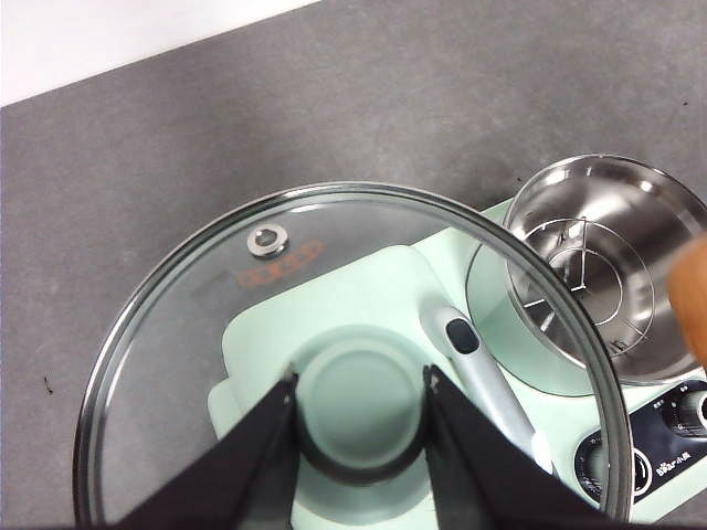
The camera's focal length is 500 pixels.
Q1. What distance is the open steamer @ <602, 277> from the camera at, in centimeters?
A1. roughly 38.9 cm

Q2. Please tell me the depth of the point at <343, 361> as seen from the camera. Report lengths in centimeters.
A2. roughly 11.0 cm

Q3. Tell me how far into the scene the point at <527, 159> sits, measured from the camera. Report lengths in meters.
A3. roughly 0.513 m

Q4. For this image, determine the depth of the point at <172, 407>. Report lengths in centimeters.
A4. roughly 40.8 cm

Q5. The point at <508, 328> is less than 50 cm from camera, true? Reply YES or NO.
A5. YES

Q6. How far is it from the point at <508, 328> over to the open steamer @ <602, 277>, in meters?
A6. roughly 0.108 m

